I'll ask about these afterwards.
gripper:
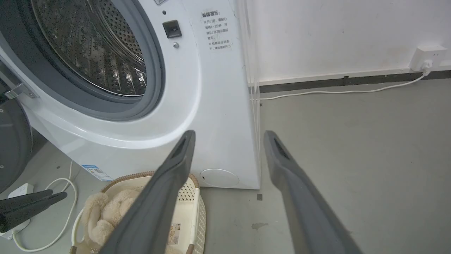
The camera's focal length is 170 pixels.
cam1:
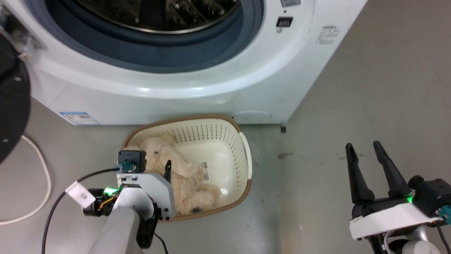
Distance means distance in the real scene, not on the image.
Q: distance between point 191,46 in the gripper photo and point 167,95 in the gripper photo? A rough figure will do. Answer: The distance is about 12 cm.
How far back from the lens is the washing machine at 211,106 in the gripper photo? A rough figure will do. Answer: The depth is 31 cm.
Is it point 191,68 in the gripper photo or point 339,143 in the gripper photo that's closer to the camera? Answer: It's point 191,68 in the gripper photo.
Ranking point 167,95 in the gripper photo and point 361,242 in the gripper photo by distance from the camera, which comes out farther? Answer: The farther one is point 361,242 in the gripper photo.
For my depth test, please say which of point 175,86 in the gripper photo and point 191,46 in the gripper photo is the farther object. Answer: Point 175,86 in the gripper photo is more distant.
